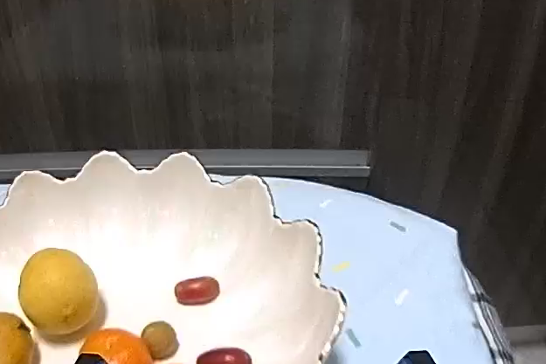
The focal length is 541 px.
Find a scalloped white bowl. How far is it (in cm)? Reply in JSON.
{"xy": [289, 247], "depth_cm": 34.0}
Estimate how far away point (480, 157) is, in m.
0.606
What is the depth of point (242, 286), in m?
0.361
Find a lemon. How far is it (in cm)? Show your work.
Position in the image: (59, 291)
Edge pixels: (43, 248), (73, 339)
Apparent span = √((73 − 43)² + (339 − 248)²) = 96 px
True span ≈ 6.0 cm
Distance = focal length × true span ÷ apparent span = 541 × 6.0 ÷ 96 = 33.8 cm
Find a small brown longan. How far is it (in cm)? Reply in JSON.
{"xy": [159, 339], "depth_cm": 32.4}
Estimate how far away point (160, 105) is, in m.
0.572
